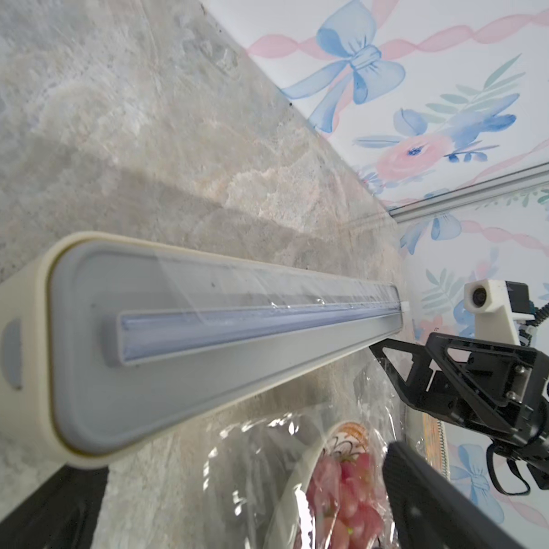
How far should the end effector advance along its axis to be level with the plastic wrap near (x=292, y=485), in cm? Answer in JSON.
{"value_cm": 5.0}
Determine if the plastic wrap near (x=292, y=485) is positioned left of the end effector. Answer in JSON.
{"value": false}
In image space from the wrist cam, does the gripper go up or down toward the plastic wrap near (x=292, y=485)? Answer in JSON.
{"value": "down"}
